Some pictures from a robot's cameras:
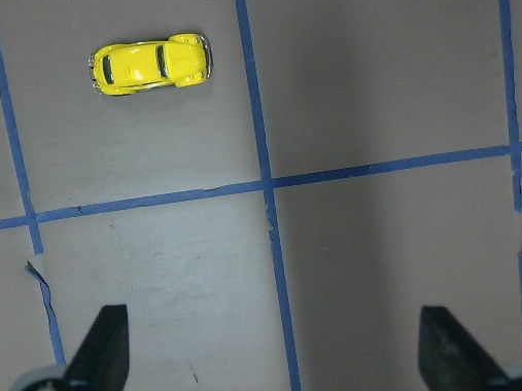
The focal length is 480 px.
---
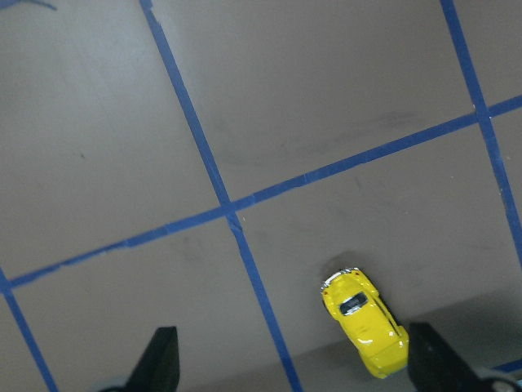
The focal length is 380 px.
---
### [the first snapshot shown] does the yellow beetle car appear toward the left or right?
left

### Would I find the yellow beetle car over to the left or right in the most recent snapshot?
right

